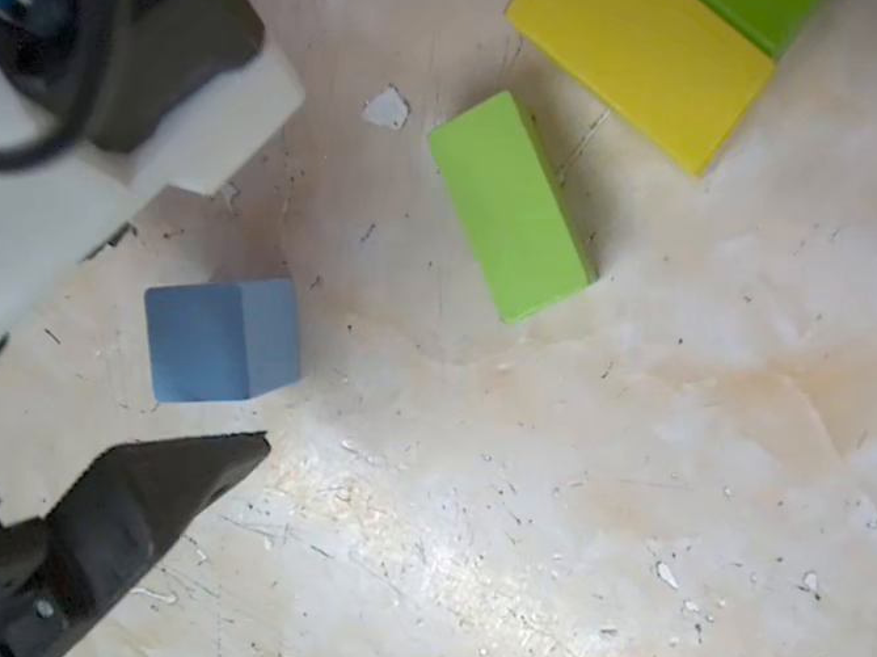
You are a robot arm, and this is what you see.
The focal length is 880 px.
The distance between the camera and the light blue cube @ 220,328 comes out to 23.9 centimeters.
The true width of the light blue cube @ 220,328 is 4.0 centimeters.
